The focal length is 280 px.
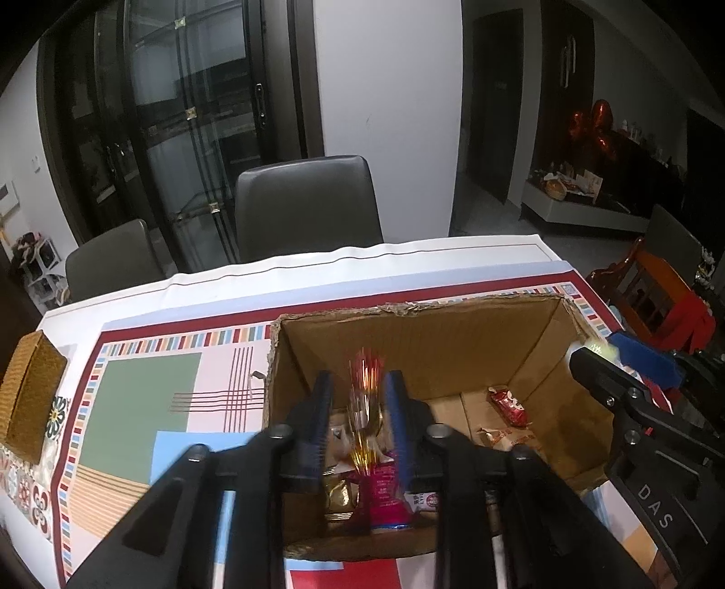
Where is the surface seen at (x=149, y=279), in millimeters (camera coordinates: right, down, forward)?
(-521, -71, 549)

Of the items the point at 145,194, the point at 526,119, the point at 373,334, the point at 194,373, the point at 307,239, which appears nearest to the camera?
the point at 373,334

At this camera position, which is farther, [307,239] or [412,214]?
[412,214]

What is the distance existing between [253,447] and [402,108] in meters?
1.22

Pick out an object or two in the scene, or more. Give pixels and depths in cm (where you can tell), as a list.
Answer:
- open cardboard box (408,345): 21.2 cm
- shiny red-and-gold foil snack (365,408)
- wicker basket (30,394)
- red packet (508,406): 24.7 cm

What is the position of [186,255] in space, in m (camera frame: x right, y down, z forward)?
(-1.020, -0.311, 1.396)

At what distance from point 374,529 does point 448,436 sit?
0.18 metres

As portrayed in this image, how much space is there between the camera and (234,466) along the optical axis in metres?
0.07

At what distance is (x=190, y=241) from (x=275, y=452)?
5.370ft

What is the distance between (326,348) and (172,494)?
16.0 cm

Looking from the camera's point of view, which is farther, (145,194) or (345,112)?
(145,194)

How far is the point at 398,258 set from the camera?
495mm

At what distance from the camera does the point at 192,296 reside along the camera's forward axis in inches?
17.72

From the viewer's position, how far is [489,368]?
252mm

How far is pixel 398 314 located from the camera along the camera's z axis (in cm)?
18.9

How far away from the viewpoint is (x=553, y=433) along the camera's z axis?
20.1 centimetres

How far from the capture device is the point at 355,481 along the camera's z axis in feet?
0.71

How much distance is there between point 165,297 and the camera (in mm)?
453
